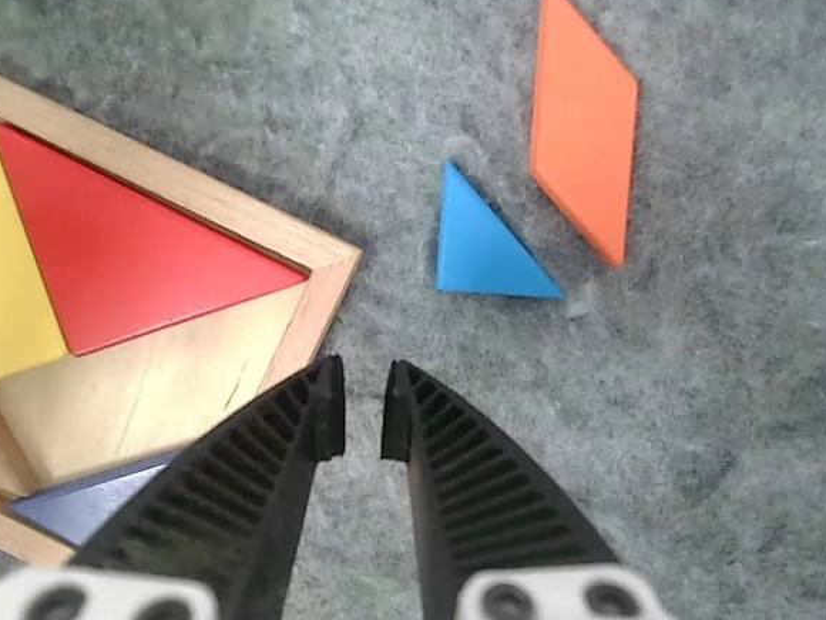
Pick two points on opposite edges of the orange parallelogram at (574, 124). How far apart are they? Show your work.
True span ≈ 2.6 cm
Edge pixels: (533, 121), (634, 129)
Span in the image = √((634 - 533)² + (129 - 121)²) = 101 px
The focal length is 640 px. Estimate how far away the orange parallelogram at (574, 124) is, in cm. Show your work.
Distance from the camera = focal length · true span / span in the image = 640 · 2.6 / 101 = 16.5 cm
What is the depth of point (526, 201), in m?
0.17
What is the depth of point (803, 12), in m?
0.17
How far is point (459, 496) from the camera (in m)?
0.09
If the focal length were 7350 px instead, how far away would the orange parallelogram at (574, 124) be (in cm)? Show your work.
Distance from the camera = focal length · true span / span in the image = 7350 · 2.6 / 101 = 189.2 cm
